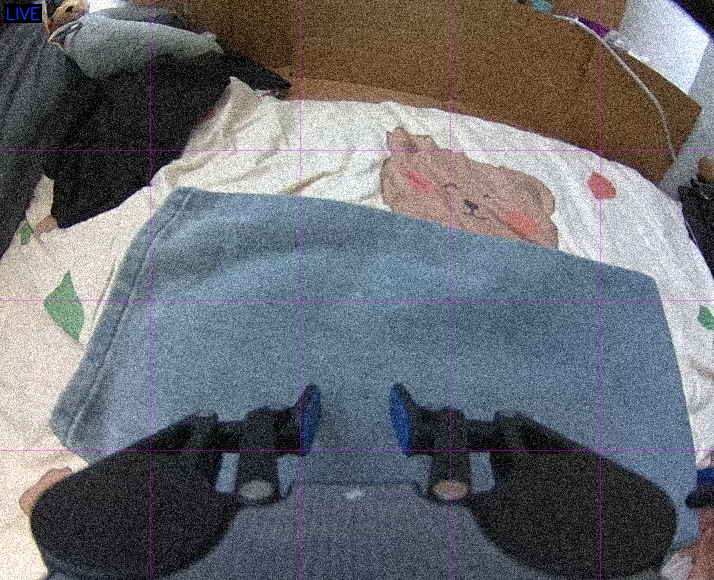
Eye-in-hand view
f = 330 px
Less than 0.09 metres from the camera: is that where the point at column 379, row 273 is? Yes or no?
no
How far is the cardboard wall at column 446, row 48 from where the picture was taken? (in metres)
Depth: 0.384 metres.
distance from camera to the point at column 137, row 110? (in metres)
That's 0.262 metres.
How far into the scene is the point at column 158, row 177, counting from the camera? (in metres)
The camera is 0.277 metres from the point at column 158, row 177.
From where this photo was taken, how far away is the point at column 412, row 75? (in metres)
Close to 0.445 metres.
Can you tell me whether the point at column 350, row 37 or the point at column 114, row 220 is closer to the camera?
That would be the point at column 114, row 220.
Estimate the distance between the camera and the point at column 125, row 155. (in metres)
Maybe 0.266 metres.
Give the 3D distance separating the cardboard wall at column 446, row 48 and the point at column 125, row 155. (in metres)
I get 0.486 metres.
